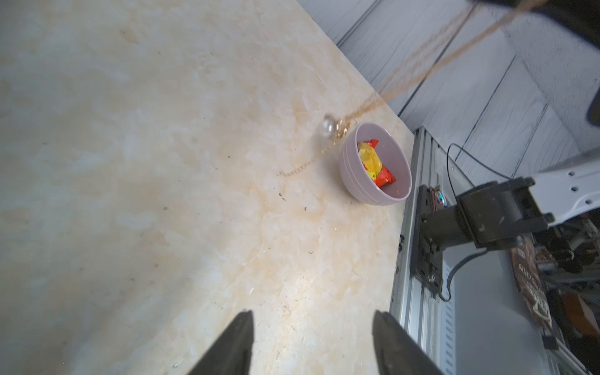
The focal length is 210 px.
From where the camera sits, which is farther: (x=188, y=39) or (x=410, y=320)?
(x=410, y=320)

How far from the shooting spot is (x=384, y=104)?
1.605ft

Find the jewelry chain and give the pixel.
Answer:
(401, 88)

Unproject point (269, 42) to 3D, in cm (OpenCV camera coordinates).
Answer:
(-6.0, -23.2, 33.4)

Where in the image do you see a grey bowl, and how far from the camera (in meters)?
(350, 174), 0.271 meters

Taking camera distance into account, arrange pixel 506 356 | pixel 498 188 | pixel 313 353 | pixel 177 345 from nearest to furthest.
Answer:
pixel 177 345 → pixel 313 353 → pixel 498 188 → pixel 506 356

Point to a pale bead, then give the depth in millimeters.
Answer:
[327, 128], 342 millimeters

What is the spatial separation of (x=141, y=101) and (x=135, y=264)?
0.139 metres

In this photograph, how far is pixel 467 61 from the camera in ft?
1.519

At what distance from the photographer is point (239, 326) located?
81 millimetres

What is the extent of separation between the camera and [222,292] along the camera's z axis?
180 mm

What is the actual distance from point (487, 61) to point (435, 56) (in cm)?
10.6

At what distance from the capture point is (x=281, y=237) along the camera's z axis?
0.229 meters

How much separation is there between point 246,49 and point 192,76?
10.4 centimetres

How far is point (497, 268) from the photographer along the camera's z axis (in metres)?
0.518

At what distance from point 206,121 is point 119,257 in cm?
14.2

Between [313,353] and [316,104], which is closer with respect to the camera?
[313,353]

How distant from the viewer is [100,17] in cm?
19.9

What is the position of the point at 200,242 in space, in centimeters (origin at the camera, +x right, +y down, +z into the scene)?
(-9.3, 3.6, 18.3)

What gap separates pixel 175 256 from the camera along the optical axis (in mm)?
170
